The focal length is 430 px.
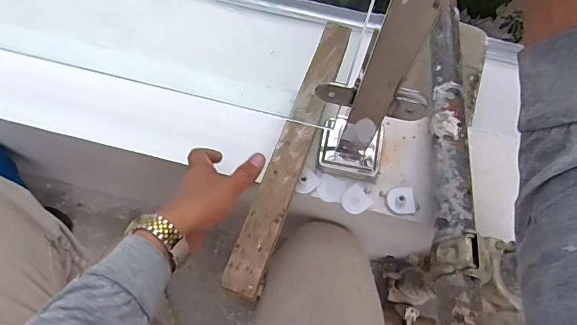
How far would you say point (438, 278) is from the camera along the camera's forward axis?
49.7 centimetres

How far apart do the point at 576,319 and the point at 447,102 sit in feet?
1.409

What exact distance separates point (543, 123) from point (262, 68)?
0.947 m

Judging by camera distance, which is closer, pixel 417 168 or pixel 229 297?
pixel 417 168

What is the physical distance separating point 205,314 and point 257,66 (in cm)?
62.3

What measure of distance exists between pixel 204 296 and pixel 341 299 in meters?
0.352

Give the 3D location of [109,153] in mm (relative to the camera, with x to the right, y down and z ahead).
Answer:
(-350, -19, 851)

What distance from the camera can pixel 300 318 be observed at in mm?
538

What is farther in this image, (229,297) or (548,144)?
(229,297)

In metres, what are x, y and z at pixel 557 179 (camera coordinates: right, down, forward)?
(0.138, 0.009, 0.224)

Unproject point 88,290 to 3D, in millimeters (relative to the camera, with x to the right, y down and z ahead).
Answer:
(-158, 101, 343)

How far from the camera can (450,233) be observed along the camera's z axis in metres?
0.504

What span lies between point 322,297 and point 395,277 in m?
0.269

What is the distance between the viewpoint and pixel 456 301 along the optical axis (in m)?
0.466

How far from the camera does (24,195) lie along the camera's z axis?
0.419 meters

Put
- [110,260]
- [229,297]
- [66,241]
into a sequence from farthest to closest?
1. [229,297]
2. [66,241]
3. [110,260]

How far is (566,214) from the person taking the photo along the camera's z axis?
0.217 meters

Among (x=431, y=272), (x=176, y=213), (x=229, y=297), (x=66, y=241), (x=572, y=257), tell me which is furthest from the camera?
(x=229, y=297)

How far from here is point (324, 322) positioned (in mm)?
535

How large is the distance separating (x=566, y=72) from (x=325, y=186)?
38.8cm

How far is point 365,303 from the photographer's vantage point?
1.902ft

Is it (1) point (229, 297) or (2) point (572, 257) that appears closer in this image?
(2) point (572, 257)

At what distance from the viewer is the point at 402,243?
30.81 inches
